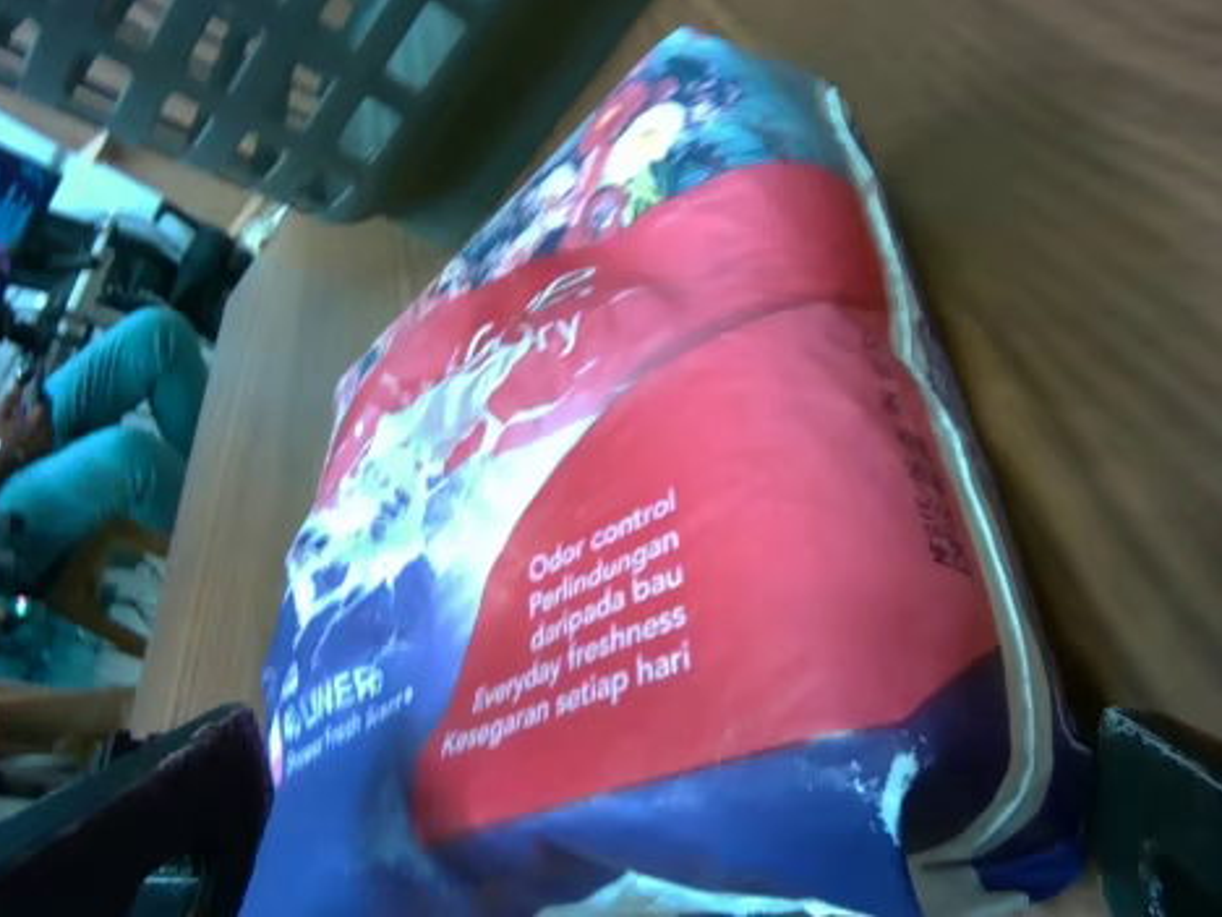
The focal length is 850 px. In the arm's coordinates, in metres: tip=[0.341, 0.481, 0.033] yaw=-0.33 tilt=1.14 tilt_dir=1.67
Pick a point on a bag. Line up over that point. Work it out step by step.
Bag: pixel (659, 680)
Going straight down, the gripper lands at: (669, 754)
Gap right in the picture ~ 0.001 m
Gap up in the picture ~ 0.008 m
Picture right, in the arm's axes = (cos(yaw), sin(yaw)) = (cos(-0.33), sin(-0.33)) = (0.946, -0.324)
Picture up, in the arm's axes = (-sin(yaw), cos(yaw)) = (0.324, 0.946)
Move = gap right * picture right + gap up * picture up = 0.001 * (0.946, -0.324) + 0.008 * (0.324, 0.946) = (0.004, 0.007) m
Goal = tip + move = (0.341, 0.481) + (0.004, 0.007) = (0.345, 0.488) m
Distance to move = sqrt(0.004**2 + 0.007**2) = 0.008 m
Already lined up (within 0.02 m)? 0.008 < 0.02, so yes
